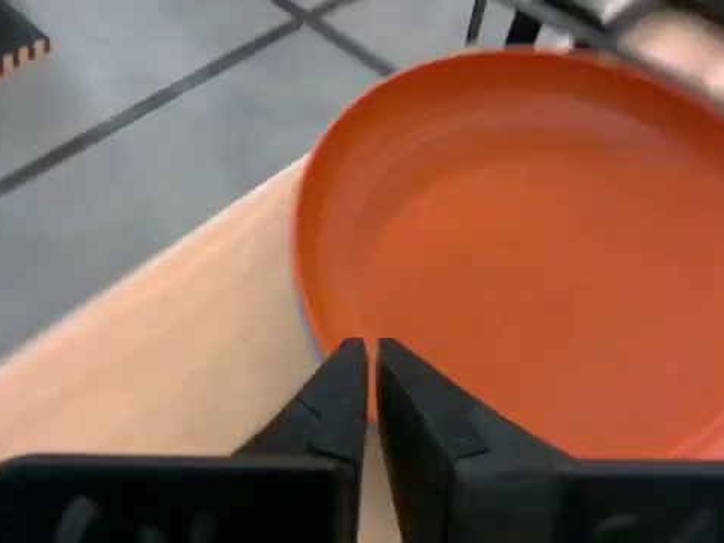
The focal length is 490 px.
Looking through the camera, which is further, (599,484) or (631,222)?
(631,222)

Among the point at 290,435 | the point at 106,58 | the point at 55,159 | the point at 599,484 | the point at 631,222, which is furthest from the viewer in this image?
the point at 106,58

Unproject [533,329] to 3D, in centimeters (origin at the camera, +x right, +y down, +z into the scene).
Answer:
(6.9, 2.4, 20.2)

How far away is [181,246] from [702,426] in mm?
217

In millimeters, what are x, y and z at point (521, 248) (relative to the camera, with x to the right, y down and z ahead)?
(69, -10, 219)

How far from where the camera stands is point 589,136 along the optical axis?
24.3cm

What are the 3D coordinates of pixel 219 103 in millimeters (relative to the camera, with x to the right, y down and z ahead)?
(-514, -605, 1727)

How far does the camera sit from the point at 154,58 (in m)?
1.840

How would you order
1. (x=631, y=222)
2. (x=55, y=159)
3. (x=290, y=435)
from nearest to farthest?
(x=290, y=435)
(x=631, y=222)
(x=55, y=159)

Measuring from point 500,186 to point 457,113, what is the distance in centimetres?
4.1

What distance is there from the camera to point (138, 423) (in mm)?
175

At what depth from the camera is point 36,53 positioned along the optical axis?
1.816 metres

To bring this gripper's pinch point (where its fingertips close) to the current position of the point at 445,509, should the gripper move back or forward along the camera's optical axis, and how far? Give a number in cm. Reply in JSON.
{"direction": "back", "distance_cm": 4.8}

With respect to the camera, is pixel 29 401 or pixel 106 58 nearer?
pixel 29 401

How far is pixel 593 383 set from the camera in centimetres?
19.1

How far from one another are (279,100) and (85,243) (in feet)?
2.724

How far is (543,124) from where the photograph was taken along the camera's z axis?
243 millimetres

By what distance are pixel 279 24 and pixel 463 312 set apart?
208.8 cm

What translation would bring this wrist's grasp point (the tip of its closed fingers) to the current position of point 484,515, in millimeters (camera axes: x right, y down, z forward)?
(10, 6, -58)

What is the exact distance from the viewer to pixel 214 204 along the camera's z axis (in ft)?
4.899

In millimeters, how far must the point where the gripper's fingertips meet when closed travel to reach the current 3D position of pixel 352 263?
97

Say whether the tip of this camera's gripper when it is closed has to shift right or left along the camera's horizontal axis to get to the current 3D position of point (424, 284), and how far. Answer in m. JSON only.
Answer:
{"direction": "right", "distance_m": 0.023}

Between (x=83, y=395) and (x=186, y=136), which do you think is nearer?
(x=83, y=395)

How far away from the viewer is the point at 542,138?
0.794 ft

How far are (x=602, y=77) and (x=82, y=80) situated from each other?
2.011 m

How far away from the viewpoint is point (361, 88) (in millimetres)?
1804
